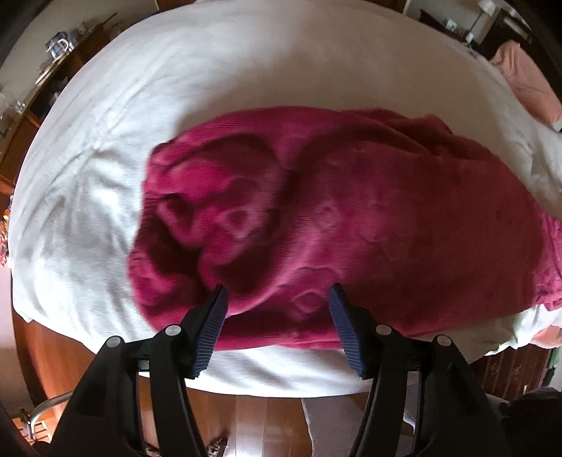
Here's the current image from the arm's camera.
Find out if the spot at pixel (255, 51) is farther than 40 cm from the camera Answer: no
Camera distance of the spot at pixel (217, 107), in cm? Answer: about 22.0 cm
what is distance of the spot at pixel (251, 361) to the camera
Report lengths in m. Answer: about 0.187 m
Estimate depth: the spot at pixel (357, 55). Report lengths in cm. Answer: about 21.0 cm
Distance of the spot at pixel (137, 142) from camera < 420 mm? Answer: yes
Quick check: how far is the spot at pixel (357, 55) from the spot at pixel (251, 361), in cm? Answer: about 39.9 cm
